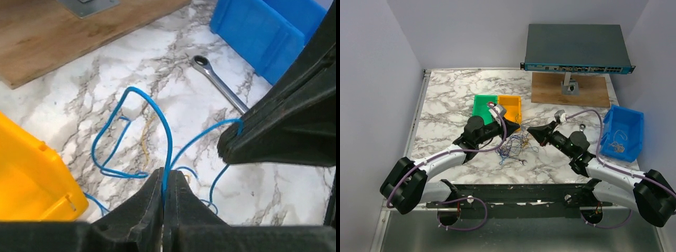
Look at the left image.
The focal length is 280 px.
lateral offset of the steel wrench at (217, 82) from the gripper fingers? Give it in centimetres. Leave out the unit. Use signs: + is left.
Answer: -7.2
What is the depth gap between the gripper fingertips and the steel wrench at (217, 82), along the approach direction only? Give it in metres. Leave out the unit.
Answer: 0.313
